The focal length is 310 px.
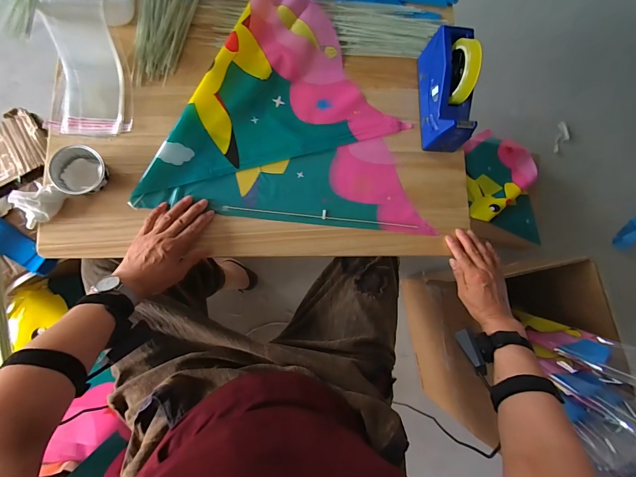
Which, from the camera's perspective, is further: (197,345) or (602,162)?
(602,162)

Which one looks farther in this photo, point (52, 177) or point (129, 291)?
point (52, 177)

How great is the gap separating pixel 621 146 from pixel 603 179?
0.513 feet

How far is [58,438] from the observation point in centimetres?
72.9

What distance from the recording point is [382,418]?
1.510 ft

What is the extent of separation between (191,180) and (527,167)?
1.187m

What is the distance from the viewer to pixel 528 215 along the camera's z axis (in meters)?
1.169

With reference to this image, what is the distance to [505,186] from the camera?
1168mm

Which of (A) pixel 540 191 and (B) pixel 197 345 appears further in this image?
(A) pixel 540 191

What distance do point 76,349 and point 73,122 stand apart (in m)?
0.419

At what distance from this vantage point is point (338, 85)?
0.622 m

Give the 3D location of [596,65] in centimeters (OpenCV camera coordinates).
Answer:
(105.6, -65.7, 117.5)

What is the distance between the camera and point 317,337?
584 mm

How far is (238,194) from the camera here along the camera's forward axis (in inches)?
22.54

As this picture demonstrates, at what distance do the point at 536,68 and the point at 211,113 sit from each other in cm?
136.2

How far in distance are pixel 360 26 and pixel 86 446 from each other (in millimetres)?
1111

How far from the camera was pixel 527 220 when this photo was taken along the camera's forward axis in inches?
45.97

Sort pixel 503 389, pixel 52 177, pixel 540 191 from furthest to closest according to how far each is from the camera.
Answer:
pixel 540 191 > pixel 52 177 > pixel 503 389

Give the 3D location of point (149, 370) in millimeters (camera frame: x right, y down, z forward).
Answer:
(-272, 213, 500)

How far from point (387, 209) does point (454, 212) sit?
5.45 inches

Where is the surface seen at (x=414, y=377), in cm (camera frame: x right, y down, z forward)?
(34.8, 50.3, 111.5)

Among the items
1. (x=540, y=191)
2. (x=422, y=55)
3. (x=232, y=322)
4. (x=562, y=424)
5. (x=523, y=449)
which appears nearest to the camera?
(x=523, y=449)

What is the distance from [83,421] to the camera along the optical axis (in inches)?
28.81
